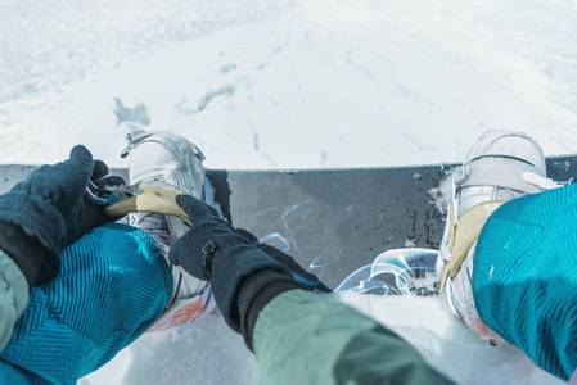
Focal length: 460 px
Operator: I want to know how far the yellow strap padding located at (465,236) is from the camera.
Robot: I'd say 59.2 centimetres.
